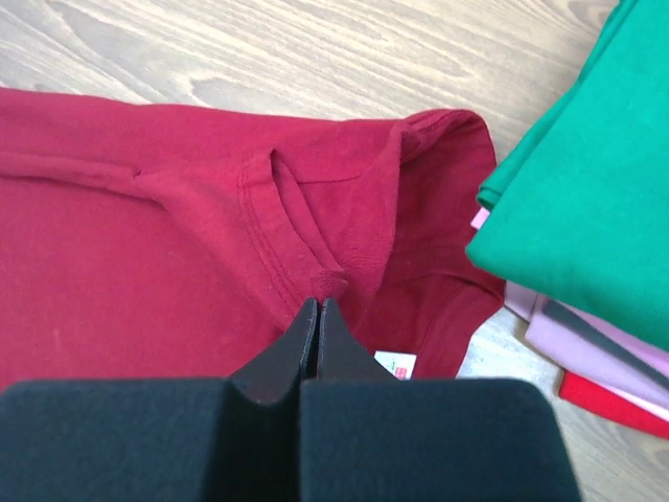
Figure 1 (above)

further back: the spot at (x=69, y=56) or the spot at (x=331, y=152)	spot at (x=69, y=56)
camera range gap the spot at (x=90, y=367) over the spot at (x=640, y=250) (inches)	5.5
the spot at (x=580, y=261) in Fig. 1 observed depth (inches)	6.6
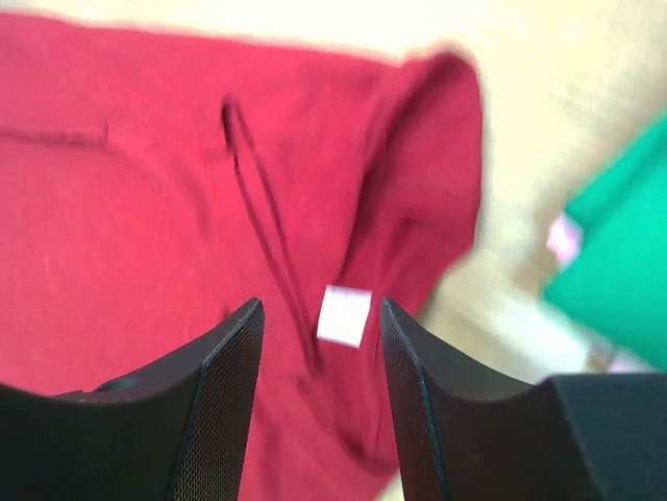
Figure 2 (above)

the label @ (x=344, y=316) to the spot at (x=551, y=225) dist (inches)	4.8
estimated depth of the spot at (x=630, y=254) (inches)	5.2
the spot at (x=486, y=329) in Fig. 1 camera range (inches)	10.0
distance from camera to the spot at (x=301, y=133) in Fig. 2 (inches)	10.0
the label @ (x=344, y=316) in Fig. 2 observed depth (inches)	9.5
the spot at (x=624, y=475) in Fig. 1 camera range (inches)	8.9
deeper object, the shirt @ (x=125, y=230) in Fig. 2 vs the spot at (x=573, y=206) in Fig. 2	shirt @ (x=125, y=230) in Fig. 2
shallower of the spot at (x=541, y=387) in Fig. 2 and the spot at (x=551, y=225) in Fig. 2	spot at (x=541, y=387) in Fig. 2
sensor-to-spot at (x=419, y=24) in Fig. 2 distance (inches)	9.4
